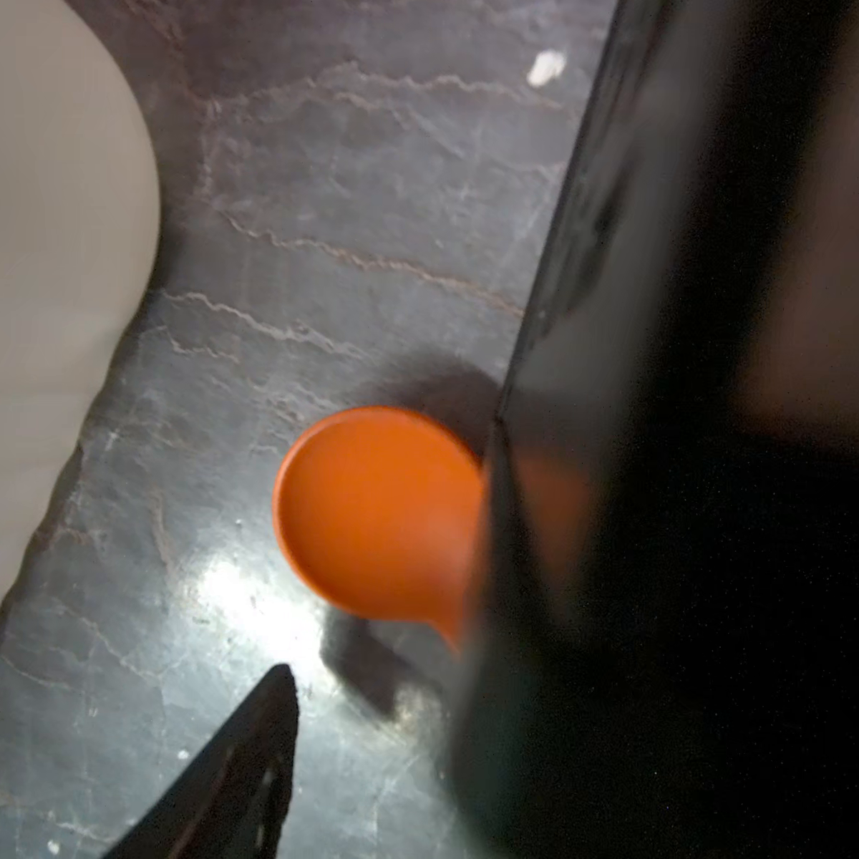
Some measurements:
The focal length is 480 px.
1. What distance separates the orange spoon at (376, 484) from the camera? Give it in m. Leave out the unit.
0.090
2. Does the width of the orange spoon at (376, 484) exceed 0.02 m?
Yes.
